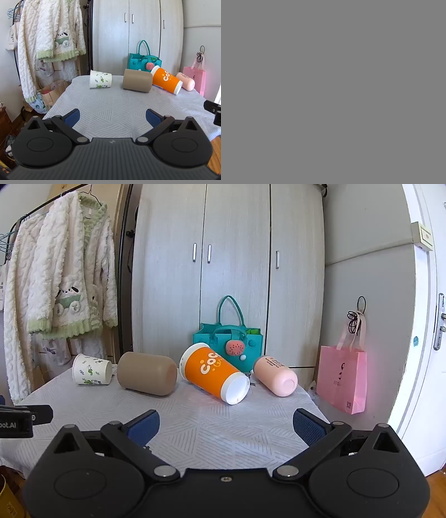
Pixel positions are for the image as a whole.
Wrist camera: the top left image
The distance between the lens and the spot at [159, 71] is 39.2 cm.
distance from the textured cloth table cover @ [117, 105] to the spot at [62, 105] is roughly 16.5 cm
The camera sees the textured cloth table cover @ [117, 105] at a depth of 29.8 cm.
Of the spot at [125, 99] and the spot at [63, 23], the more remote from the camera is the spot at [63, 23].
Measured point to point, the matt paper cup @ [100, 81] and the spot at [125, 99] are 11.5 cm apart.
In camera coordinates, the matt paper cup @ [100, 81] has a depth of 37.0 cm.
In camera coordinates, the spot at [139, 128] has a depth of 21.6 cm.
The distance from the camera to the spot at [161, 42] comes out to 94.7 cm.
